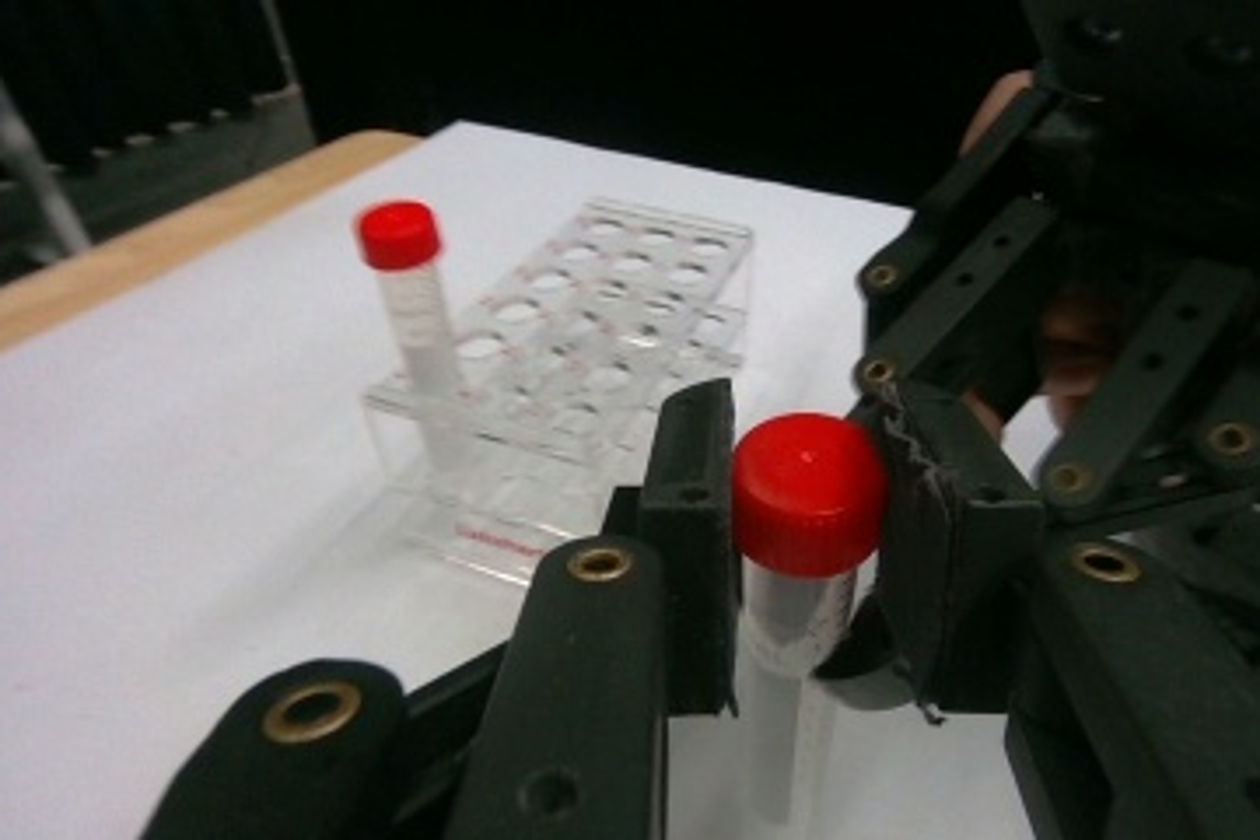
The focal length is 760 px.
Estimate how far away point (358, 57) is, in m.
1.320
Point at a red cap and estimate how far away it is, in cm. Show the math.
Position in the image: (810, 470)
Edges: (808, 414), (808, 575)
Span in pixels = 575 - 414 = 161 px
Physical span ≈ 2.2 cm
Depth = focal length × physical span / span in pixels = 760 × 2.2 / 161 = 10.4 cm
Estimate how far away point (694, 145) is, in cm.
109.5
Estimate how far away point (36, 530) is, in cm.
27.7
